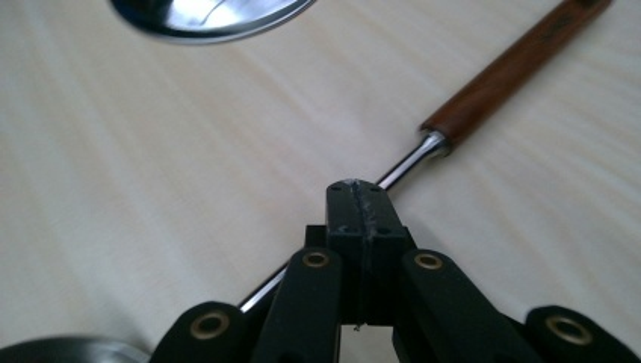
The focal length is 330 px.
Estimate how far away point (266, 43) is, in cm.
17.5
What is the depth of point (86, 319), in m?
0.127
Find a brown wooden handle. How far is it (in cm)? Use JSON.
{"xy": [467, 109], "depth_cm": 13.7}
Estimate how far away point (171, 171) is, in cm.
15.0
